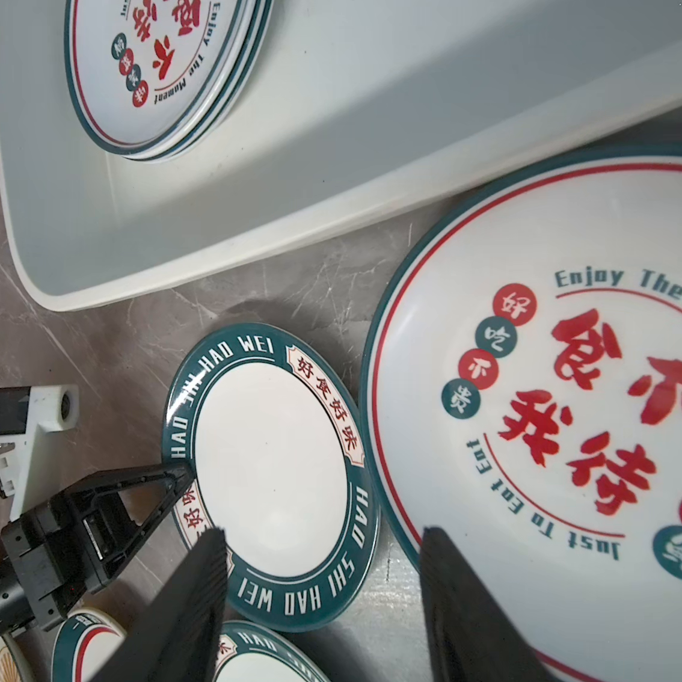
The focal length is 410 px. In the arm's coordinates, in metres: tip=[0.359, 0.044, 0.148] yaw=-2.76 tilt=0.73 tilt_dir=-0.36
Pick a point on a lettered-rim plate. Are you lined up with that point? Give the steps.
Lettered-rim plate: at (337, 575)
Going straight down, the gripper lands at: (458, 426)
Offset right in the picture ≈ -0.068 m
Offset up in the picture ≈ -0.089 m
Picture right, in the arm's axes = (cos(yaw), sin(yaw)) = (cos(-2.76), sin(-2.76)) = (-0.928, -0.372)
Picture up, in the arm's axes = (-sin(yaw), cos(yaw)) = (0.372, -0.928)
Move = offset right × picture right + offset up × picture up = -0.068 × (-0.928, -0.372) + (-0.089) × (0.372, -0.928) = (0.030, 0.108) m
Goal = tip + move = (0.359, 0.044) + (0.030, 0.108) = (0.389, 0.152) m
Length of the move = √(0.030² + 0.108²) = 0.112 m
Lined up (within 0.02 m)? 0.112 ≥ 0.02, so no
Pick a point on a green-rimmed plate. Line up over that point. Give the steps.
Green-rimmed plate: at (261, 410)
Going straight down, the gripper lands at: (458, 426)
Offset right in the picture ≈ -0.131 m
Offset up in the picture ≈ -0.008 m (as if seen from straight overhead; perspective puts the point's pixel above the landing spot)
Picture right, in the arm's axes = (cos(yaw), sin(yaw)) = (cos(-2.76), sin(-2.76)) = (-0.928, -0.372)
Picture up, in the arm's axes = (-sin(yaw), cos(yaw)) = (0.372, -0.928)
Move = offset right × picture right + offset up × picture up = -0.131 × (-0.928, -0.372) + (-0.008) × (0.372, -0.928) = (0.119, 0.056) m
Goal = tip + move = (0.359, 0.044) + (0.119, 0.056) = (0.478, 0.100) m
Length of the move = √(0.119² + 0.056²) = 0.132 m
Lined up before moving (within 0.02 m)? 0.132 ≥ 0.02, so no
